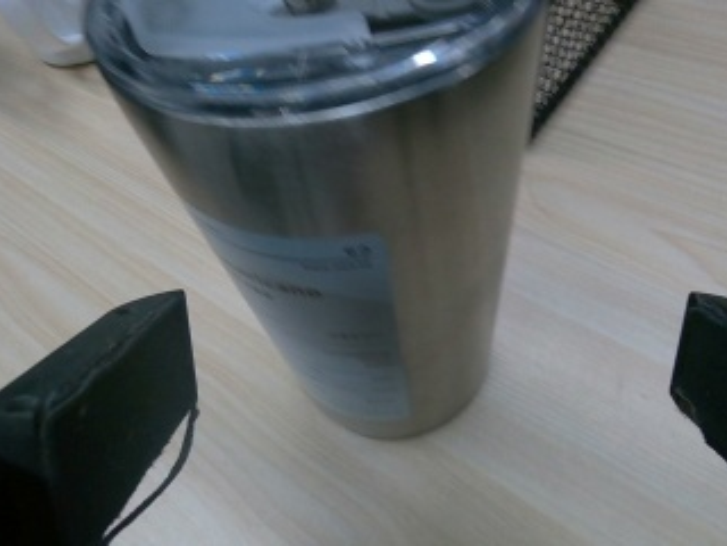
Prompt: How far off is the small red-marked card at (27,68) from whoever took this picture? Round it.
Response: small red-marked card not found

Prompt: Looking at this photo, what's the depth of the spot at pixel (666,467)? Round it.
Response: ~18cm

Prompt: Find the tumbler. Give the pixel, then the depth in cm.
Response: (362,228), 9cm

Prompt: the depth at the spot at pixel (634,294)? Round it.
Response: ~22cm

